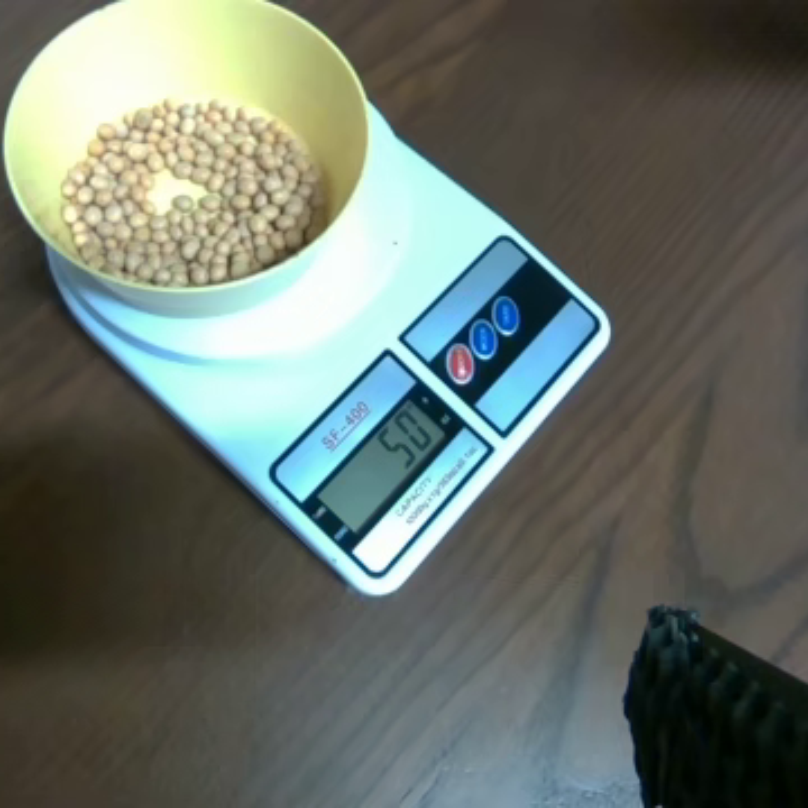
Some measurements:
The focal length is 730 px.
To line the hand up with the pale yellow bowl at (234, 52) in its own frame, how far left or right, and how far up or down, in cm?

Left by 2.4 cm / up by 7.1 cm.

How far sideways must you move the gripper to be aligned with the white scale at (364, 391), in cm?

Right by 2.6 cm.

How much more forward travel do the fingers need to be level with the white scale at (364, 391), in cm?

17.7 cm.

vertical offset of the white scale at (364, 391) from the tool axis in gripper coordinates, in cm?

Down by 4.4 cm.

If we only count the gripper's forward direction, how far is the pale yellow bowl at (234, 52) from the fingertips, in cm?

23.8 cm.

